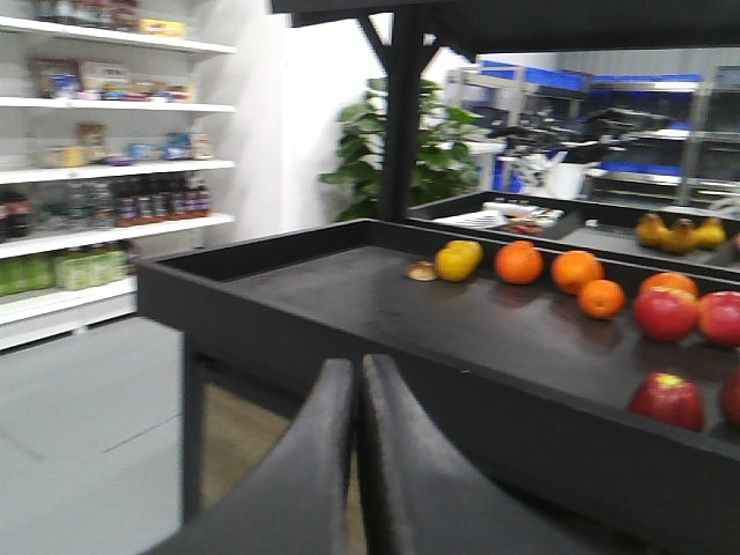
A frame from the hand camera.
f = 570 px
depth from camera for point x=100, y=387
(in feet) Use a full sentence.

The z-distance from the camera to point x=100, y=387 is 6.8 feet.

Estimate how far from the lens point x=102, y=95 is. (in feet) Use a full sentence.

Point x=102, y=95 is at a depth of 8.5 feet.

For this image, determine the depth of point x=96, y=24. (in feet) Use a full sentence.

The depth of point x=96, y=24 is 8.4 feet.

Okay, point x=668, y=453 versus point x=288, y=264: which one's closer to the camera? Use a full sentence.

Between point x=668, y=453 and point x=288, y=264, the one more in the foreground is point x=668, y=453.

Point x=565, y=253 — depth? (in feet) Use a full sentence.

Point x=565, y=253 is at a depth of 4.0 feet.

